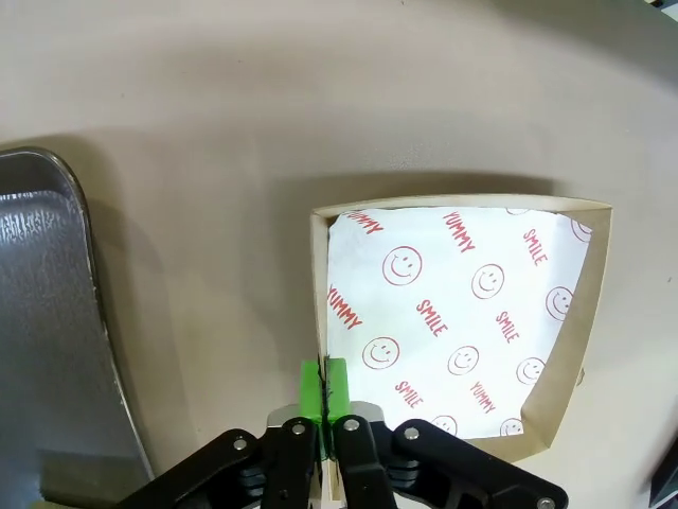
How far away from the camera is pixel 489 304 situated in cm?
17.4

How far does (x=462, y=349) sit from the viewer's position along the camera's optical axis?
180mm

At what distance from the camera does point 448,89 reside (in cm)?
14.7

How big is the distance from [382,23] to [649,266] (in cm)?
22.3

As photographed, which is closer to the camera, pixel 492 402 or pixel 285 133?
pixel 285 133

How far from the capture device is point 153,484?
0.074 m

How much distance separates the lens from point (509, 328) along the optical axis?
180 mm

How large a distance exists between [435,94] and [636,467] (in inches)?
17.05

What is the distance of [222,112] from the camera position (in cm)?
14.0

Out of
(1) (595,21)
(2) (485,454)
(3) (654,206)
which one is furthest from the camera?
(3) (654,206)

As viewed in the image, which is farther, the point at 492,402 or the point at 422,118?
the point at 492,402

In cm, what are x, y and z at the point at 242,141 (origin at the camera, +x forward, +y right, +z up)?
(14.5, -3.6, 4.8)

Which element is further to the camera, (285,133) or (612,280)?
(612,280)

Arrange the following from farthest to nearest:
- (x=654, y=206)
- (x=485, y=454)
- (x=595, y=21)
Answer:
(x=654, y=206), (x=595, y=21), (x=485, y=454)

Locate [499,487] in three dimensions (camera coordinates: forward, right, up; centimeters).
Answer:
(7.1, 3.8, -5.1)

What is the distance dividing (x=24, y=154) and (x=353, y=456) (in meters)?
0.151

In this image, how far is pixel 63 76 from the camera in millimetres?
124

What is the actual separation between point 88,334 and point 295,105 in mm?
138

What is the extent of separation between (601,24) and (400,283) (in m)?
0.178

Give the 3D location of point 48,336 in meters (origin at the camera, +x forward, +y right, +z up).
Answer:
(0.152, -0.141, -0.037)

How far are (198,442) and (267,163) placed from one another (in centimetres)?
15.1

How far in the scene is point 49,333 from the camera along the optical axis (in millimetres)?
152

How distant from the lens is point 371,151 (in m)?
0.152
